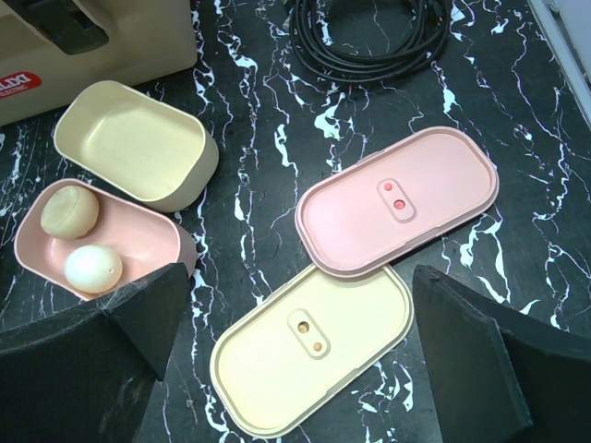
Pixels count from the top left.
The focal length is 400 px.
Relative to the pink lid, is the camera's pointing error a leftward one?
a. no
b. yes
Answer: b.
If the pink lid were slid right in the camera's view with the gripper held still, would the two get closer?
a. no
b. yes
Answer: a.
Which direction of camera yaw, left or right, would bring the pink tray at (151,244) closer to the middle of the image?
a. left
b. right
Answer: a.
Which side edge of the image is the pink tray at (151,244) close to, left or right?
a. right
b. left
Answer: b.
